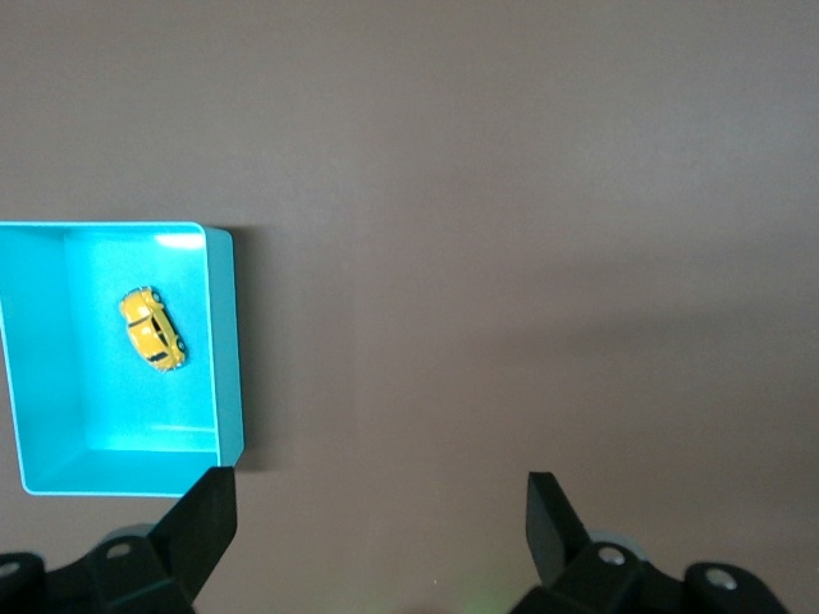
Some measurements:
[request] Quick check: is the yellow beetle car narrow enough for fingers that open to 0.03 meters?
[reply] No
[request] the spot where the teal bin near column 106, row 425 is: what camera-relative move (left/right, up/down, forward/back) gets the yellow beetle car near column 155, row 338 there? Measure in metres. Count right and down and forward as positive.
[reply] -0.099, +0.123, +0.059
